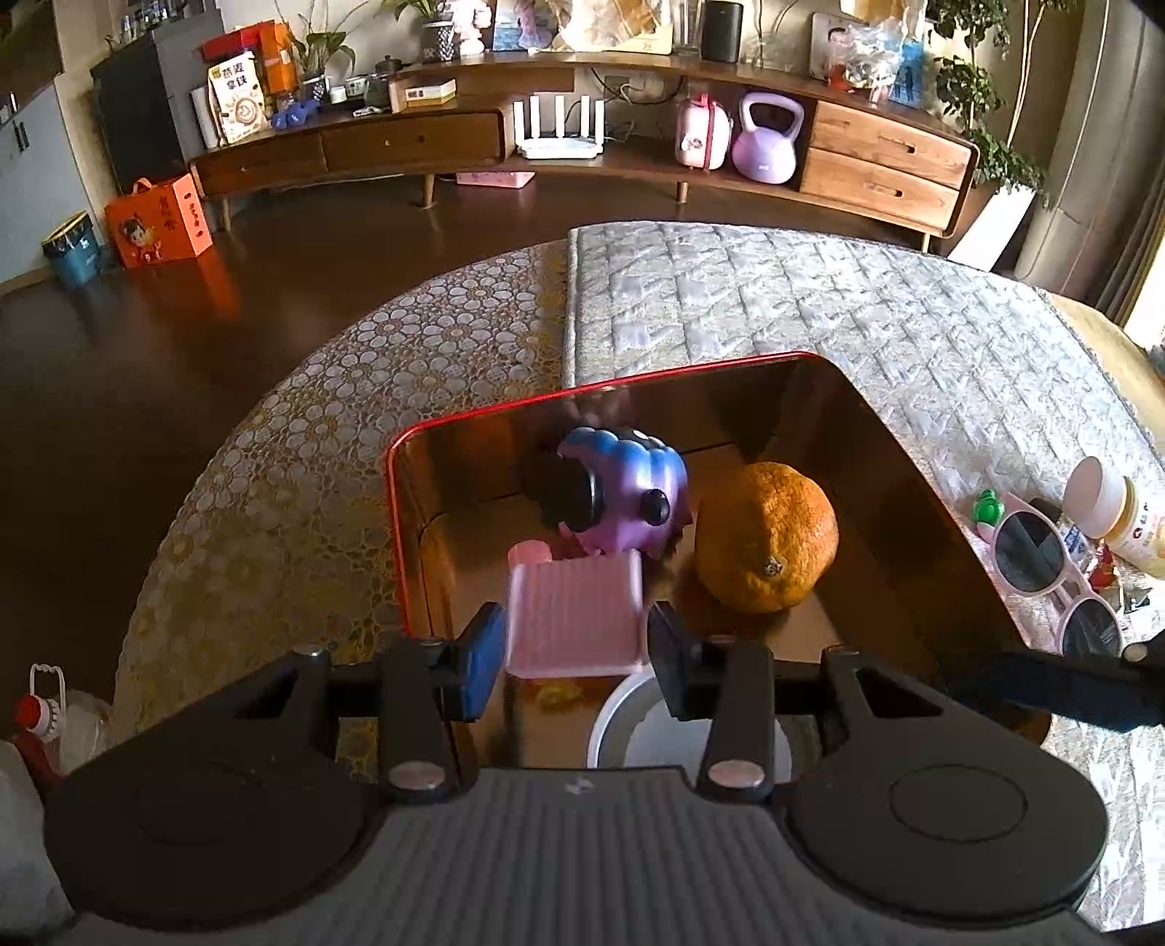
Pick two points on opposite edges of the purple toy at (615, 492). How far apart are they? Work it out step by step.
Physical size ≈ 4.5 cm
Edges: (555, 489), (687, 496)
Apparent size = √((687 − 555)² + (496 − 489)²) = 132 px
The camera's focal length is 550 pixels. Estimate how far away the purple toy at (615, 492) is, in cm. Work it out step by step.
Distance = focal length × physical size ÷ apparent size = 550 × 4.5 ÷ 132 = 18.8 cm
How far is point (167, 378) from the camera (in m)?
1.10
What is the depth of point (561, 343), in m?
0.32
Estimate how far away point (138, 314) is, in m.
1.30
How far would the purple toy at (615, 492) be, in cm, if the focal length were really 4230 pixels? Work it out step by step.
Distance = focal length × physical size ÷ apparent size = 4230 × 4.5 ÷ 132 = 144.2 cm
